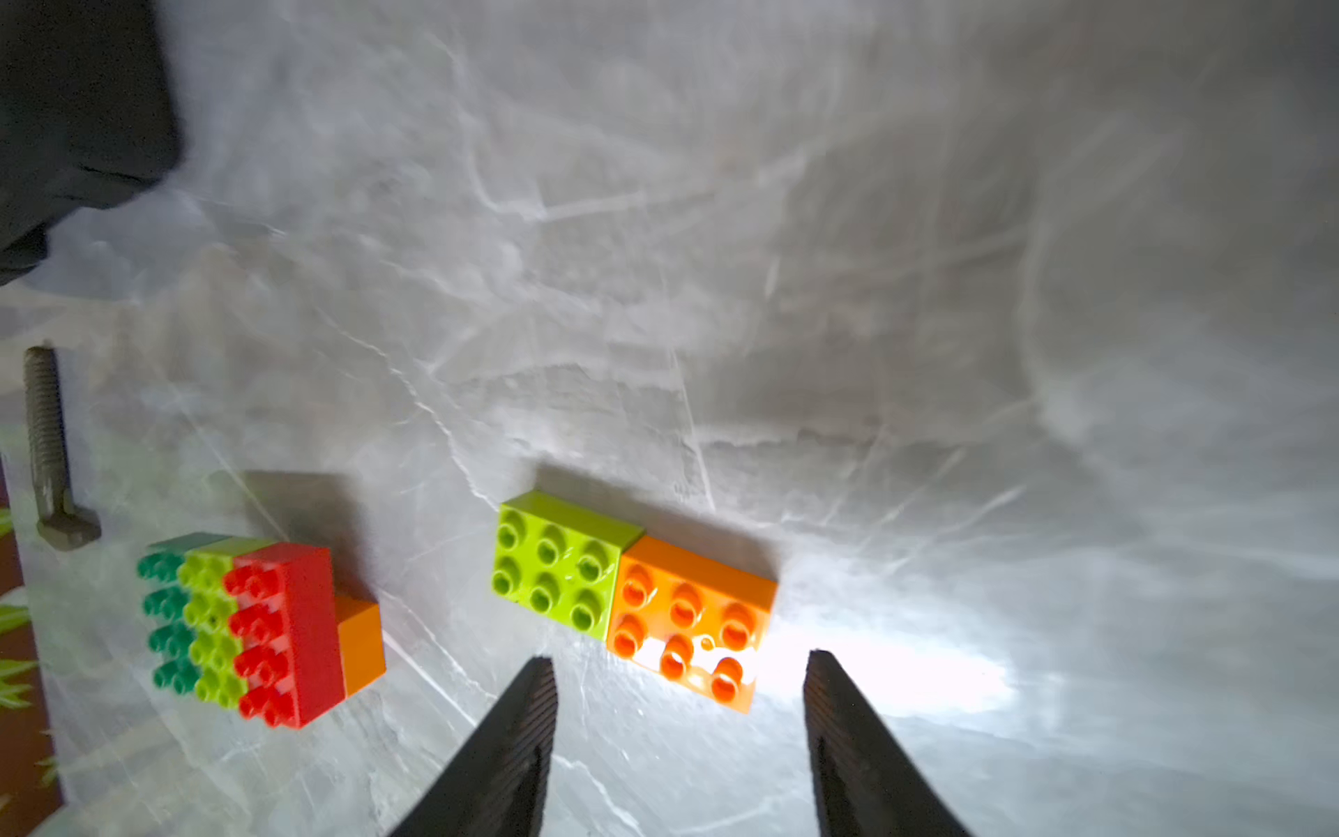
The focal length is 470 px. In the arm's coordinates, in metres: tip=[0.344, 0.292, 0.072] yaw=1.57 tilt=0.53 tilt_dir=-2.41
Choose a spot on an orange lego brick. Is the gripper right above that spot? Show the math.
Orange lego brick: pixel (690, 617)
Where the gripper would land: (729, 584)
Error right in the picture ≈ -0.011 m
Error up in the picture ≈ -0.009 m
Picture right, in the arm's axes = (cos(yaw), sin(yaw)) = (cos(1.57), sin(1.57)) = (0.001, 1.000)
Picture up, in the arm's axes = (-sin(yaw), cos(yaw)) = (-1.000, 0.001)
Move = error right · picture right + error up · picture up = -0.011 · (0.001, 1.000) + (-0.009) · (-1.000, 0.001) = (0.009, -0.011) m
Goal = tip + move = (0.344, 0.292) + (0.009, -0.011) = (0.353, 0.281) m
Distance to move = √(0.009² + (-0.011)²) = 0.014 m
Lined up (within 0.02 m)? 0.014 < 0.02, so yes
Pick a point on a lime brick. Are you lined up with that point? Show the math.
Lime brick: pixel (560, 545)
Where the gripper would land: (729, 584)
Error right in the picture ≈ -0.056 m
Error up in the picture ≈ 0.007 m
Picture right, in the arm's axes = (cos(yaw), sin(yaw)) = (cos(1.57), sin(1.57)) = (0.001, 1.000)
Picture up, in the arm's axes = (-sin(yaw), cos(yaw)) = (-1.000, 0.001)
Move = error right · picture right + error up · picture up = -0.056 · (0.001, 1.000) + 0.007 · (-1.000, 0.001) = (-0.007, -0.056) m
Goal = tip + move = (0.344, 0.292) + (-0.007, -0.056) = (0.337, 0.236) m
Distance to move = √((-0.007)² + (-0.056)²) = 0.056 m
Lined up (within 0.02 m)? 0.056 ≥ 0.02, so no
